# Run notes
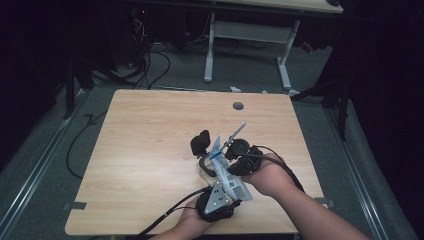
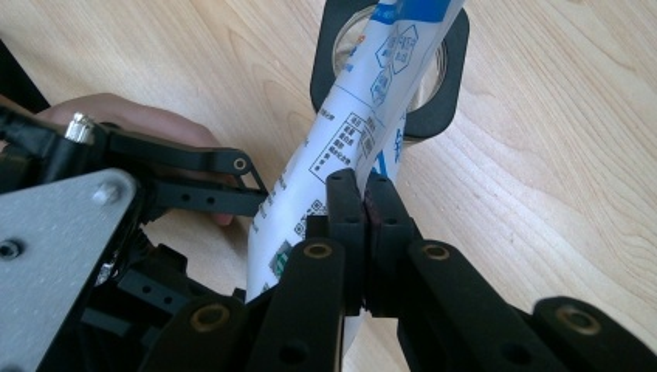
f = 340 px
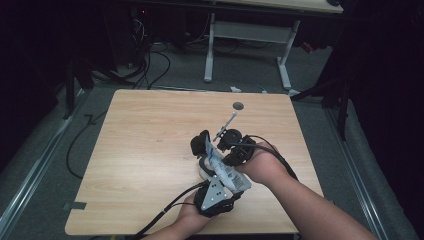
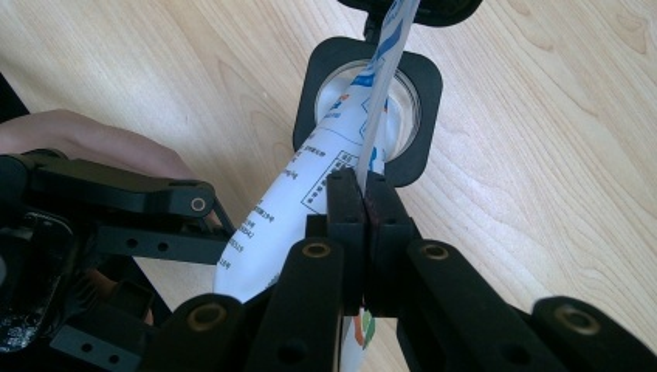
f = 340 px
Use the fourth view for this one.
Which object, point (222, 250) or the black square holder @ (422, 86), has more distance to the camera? The black square holder @ (422, 86) is the farther one.
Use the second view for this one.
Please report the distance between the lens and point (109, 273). The camera is 13.3 cm from point (109, 273).
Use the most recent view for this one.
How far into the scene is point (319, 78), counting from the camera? It's 17.6 cm away.
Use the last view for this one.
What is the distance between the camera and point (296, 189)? The depth is 11.9 cm.
